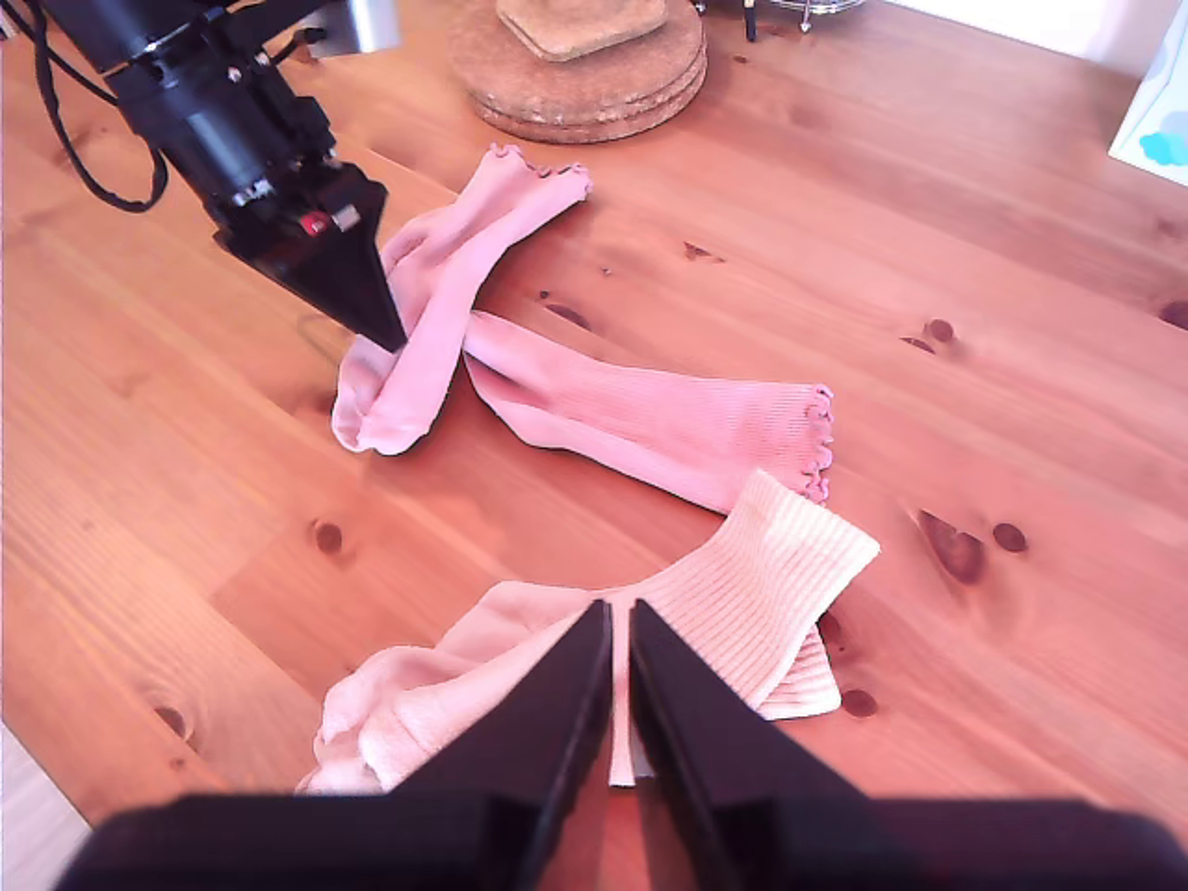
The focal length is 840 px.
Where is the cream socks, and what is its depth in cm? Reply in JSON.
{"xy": [743, 594], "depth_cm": 34.9}
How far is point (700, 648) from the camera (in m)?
0.338
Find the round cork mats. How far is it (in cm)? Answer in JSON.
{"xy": [585, 77], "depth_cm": 56.1}
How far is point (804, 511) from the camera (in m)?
0.344
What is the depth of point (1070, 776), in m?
0.317
